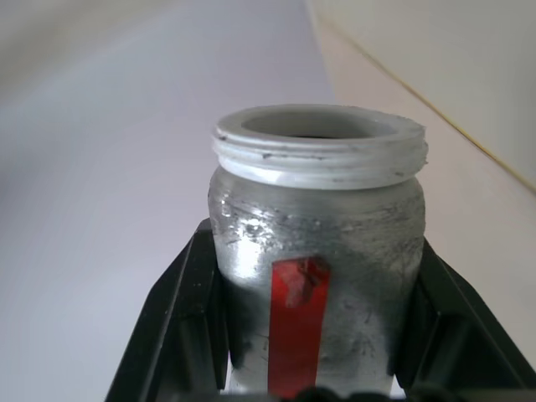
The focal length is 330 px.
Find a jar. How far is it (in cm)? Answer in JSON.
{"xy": [315, 260], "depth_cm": 5.7}
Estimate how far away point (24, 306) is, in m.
0.78
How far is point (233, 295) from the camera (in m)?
0.07
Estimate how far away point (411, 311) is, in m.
0.07
